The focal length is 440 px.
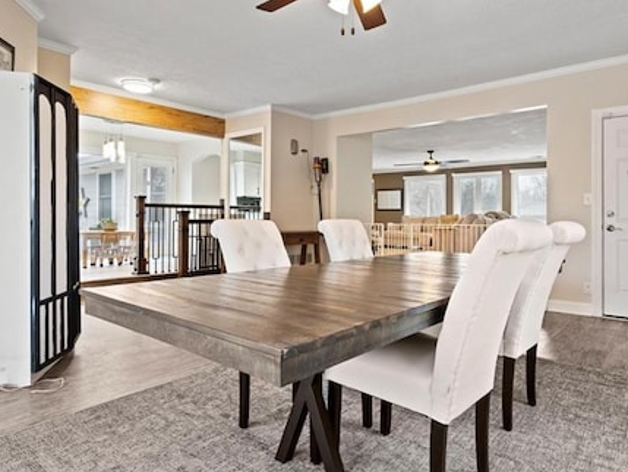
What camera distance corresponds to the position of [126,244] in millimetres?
8546

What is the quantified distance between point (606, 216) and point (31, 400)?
15.7 feet

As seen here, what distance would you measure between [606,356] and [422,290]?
2166 millimetres

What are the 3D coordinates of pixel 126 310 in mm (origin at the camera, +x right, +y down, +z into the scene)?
(-587, 230, 1431)

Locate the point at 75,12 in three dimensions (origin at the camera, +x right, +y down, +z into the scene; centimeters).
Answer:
(-179, -169, 335)

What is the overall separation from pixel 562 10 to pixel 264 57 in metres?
2.58

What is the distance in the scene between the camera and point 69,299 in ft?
10.2

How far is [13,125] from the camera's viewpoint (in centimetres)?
251

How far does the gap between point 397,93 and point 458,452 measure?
4.50m

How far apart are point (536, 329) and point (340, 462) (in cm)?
126

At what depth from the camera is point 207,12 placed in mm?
3297

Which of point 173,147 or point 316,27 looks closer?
point 316,27

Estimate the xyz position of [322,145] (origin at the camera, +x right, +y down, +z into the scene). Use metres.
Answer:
(0.15, -1.39, 6.74)

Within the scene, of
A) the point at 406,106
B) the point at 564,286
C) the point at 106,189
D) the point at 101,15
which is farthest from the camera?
the point at 106,189

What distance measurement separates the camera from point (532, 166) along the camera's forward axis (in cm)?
1065

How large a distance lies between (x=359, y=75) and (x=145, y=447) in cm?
406

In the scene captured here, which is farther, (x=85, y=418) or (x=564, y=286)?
(x=564, y=286)

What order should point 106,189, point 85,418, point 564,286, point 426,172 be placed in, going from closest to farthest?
point 85,418
point 564,286
point 106,189
point 426,172

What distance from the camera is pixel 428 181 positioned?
1252cm

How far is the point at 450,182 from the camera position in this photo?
39.6ft

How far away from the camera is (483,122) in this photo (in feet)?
21.7

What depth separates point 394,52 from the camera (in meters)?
4.02

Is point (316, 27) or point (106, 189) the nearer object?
point (316, 27)
